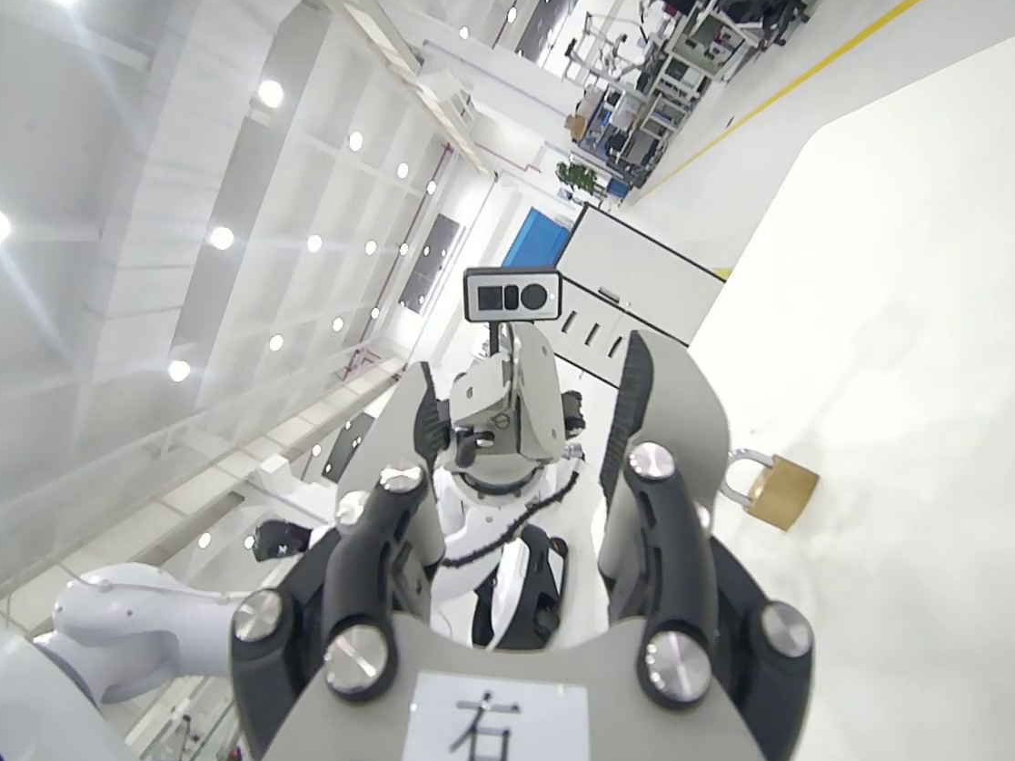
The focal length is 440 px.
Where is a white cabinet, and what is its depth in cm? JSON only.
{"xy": [631, 291], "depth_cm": 224.4}
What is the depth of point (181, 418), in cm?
499.1
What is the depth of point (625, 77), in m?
6.128
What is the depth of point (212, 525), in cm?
549.6
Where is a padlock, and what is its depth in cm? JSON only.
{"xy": [781, 491], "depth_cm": 29.5}
